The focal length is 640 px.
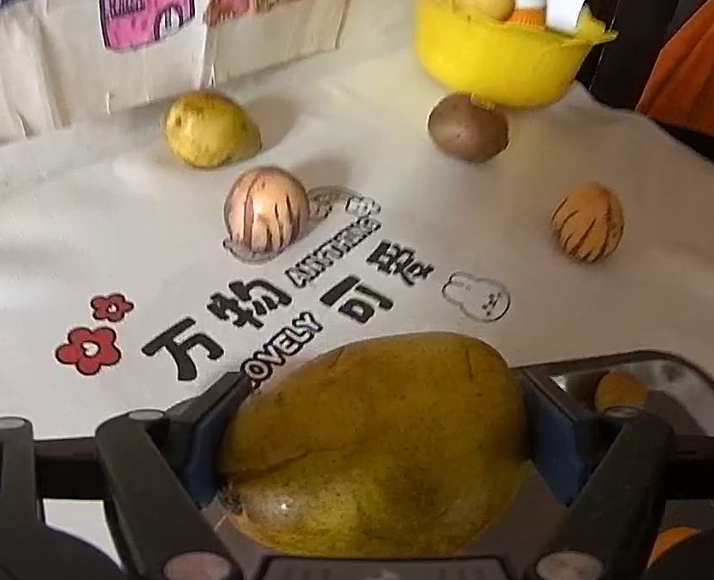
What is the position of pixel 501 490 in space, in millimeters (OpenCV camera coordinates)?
(29, 41, 121)

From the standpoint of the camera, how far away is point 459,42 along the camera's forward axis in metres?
0.538

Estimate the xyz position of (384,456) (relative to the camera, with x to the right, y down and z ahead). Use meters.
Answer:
(0.005, 0.030, 0.113)

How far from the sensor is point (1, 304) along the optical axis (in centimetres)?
28.6

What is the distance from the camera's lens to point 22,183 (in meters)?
0.355

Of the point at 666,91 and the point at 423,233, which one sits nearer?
the point at 423,233

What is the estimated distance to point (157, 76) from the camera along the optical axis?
0.395 metres

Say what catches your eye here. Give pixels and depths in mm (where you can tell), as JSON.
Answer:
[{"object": "large yellow-green mango", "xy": [379, 443], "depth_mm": 115}, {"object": "yellow fruit", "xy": [208, 128], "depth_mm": 385}, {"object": "yellow bowl", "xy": [498, 58], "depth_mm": 532}, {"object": "white cloth", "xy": [635, 195]}, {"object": "brown fruit", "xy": [469, 128], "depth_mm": 473}]

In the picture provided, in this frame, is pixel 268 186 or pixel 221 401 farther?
pixel 268 186

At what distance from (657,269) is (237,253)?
0.297m

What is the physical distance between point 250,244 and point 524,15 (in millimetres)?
368

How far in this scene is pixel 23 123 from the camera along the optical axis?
309 mm

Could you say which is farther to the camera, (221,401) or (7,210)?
(7,210)

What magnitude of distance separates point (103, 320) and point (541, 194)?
0.338 m

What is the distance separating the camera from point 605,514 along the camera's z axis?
0.074 metres

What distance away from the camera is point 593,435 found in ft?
0.363

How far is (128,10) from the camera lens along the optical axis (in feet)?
1.160

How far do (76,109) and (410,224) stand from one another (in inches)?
8.87
